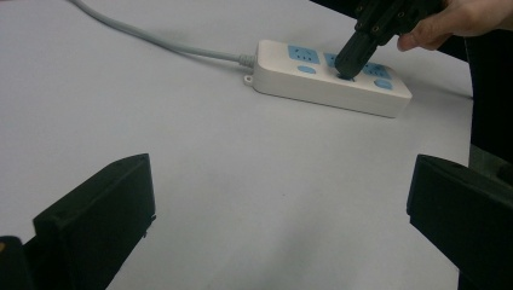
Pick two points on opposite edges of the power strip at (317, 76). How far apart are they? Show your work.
True span ≈ 16.4 cm
Endpoints: (254, 64), (410, 95)
Span in pixels = √((410 − 254)² + (95 − 64)²) = 159 px
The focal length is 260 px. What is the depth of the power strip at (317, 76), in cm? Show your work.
Distance = focal length × true span / span in pixels = 260 × 16.4 / 159 = 26.8 cm
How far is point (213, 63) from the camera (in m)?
0.296
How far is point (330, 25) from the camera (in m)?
0.466
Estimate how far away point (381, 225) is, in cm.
18.4
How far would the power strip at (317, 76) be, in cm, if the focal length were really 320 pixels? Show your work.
Distance = focal length × true span / span in pixels = 320 × 16.4 / 159 = 33.0 cm
